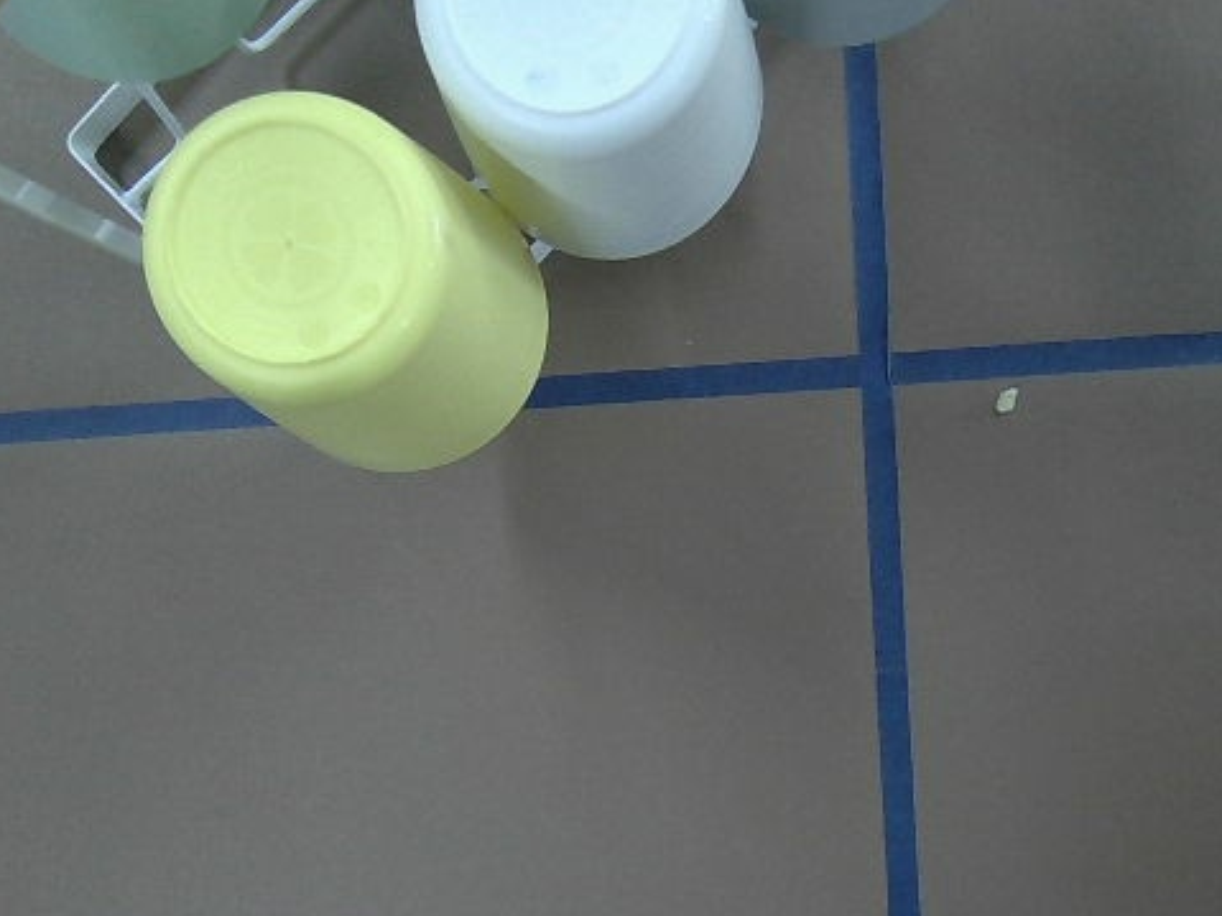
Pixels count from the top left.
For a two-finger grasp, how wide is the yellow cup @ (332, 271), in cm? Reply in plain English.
To fit around the yellow cup @ (332, 271), the fingers should spread 5.7 cm.
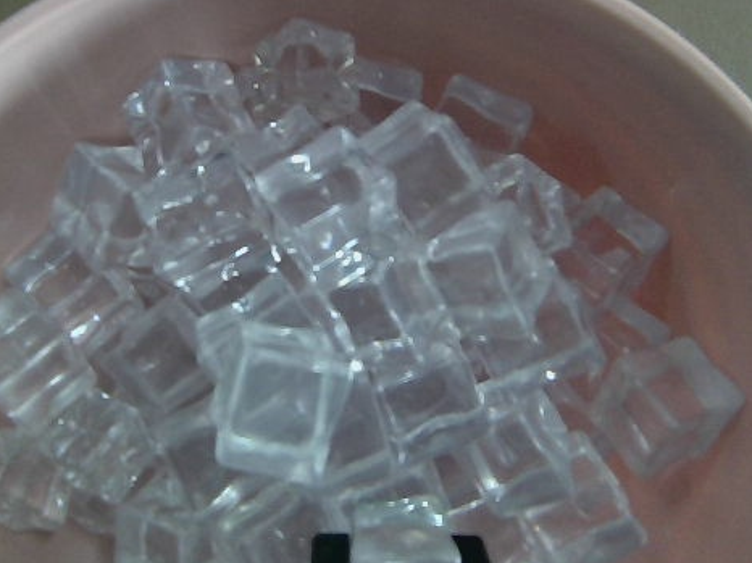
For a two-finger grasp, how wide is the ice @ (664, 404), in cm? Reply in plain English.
To fit around the ice @ (664, 404), the fingers should spread 3.0 cm.
